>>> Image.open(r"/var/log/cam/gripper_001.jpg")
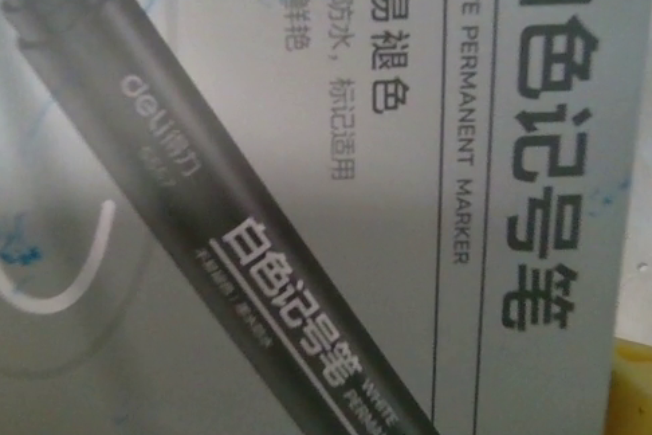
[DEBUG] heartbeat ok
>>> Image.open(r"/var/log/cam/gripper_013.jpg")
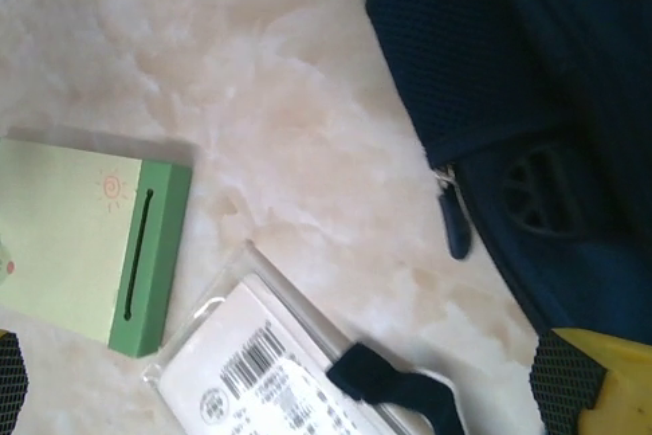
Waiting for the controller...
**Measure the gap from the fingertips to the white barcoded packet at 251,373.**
about 15.6 centimetres

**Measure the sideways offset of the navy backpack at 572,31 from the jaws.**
8.6 centimetres right

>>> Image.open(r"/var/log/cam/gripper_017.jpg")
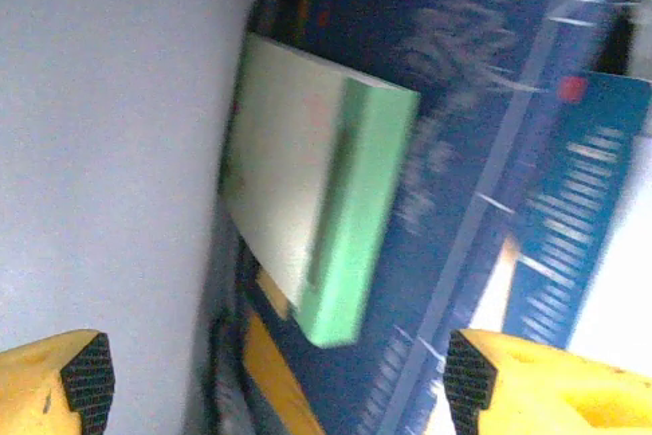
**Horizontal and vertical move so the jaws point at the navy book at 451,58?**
5.3 centimetres right / 2.9 centimetres up

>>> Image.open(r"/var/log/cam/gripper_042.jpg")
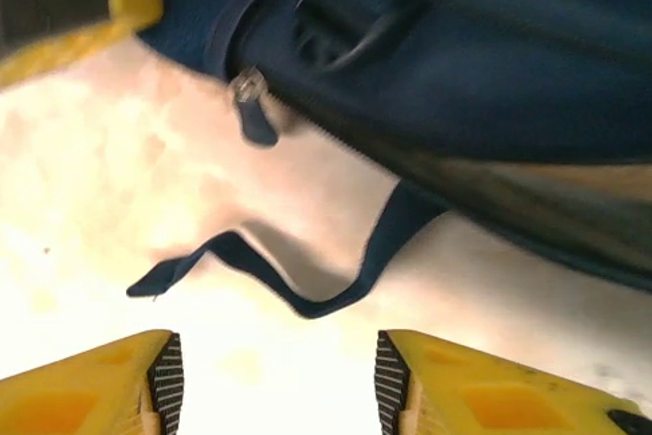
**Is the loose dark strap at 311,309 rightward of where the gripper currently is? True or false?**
true

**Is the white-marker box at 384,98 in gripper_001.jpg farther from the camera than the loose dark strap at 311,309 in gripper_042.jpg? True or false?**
false

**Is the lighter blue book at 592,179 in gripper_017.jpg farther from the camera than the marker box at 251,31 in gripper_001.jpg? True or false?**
true

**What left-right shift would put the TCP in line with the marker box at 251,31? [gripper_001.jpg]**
0.3 centimetres left

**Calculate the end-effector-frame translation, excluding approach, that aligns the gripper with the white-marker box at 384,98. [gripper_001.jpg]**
1.1 centimetres right / 5.3 centimetres up

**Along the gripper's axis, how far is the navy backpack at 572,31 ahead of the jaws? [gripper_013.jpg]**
about 8.5 centimetres

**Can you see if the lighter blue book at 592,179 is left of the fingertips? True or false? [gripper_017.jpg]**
false

